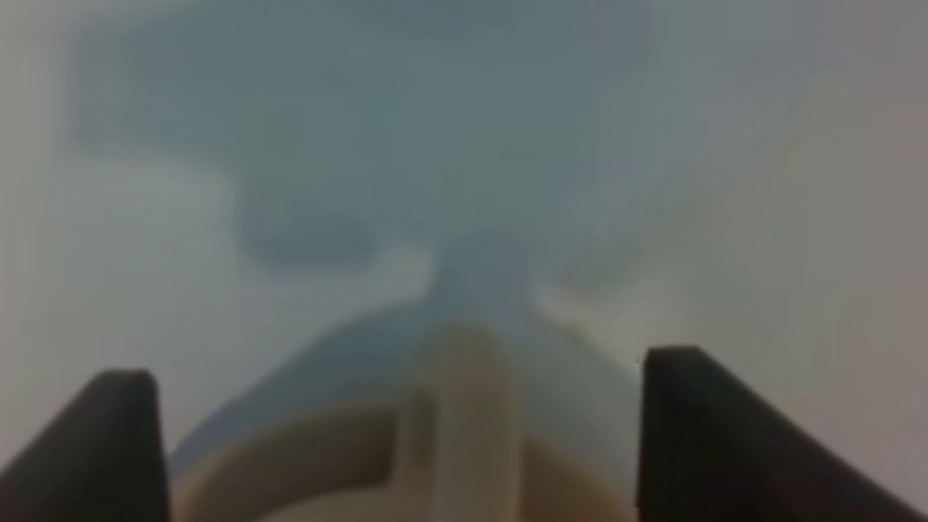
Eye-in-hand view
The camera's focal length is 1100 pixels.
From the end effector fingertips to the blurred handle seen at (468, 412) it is 0.086 m.
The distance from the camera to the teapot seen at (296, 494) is 0.200 m.
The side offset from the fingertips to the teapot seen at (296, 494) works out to 0.011 m to the left.
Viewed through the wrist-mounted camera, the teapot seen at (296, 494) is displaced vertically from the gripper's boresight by 0.063 m down.
